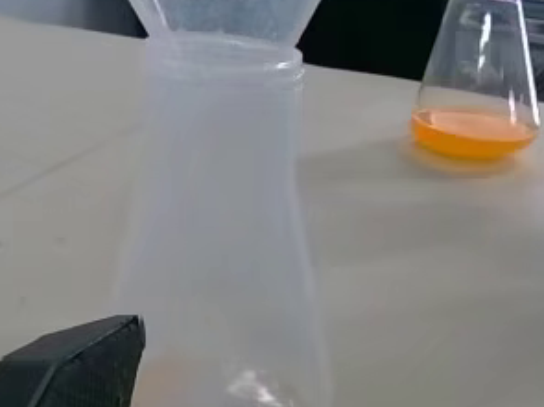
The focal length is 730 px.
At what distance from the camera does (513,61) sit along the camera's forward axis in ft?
1.565

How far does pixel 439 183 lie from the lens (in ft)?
1.594

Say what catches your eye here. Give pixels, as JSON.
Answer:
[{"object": "clear flask", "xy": [474, 67]}]

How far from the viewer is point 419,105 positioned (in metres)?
0.515

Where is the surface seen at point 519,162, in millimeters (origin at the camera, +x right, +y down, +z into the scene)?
(186, -31, 538)

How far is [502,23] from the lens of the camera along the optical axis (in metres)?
0.468

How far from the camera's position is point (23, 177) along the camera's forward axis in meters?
0.459

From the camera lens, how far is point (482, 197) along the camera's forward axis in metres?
0.467

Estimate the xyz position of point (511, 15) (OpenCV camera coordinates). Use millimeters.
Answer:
(154, -120, 469)

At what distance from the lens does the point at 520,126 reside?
49.0 cm

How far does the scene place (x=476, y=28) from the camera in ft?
1.555
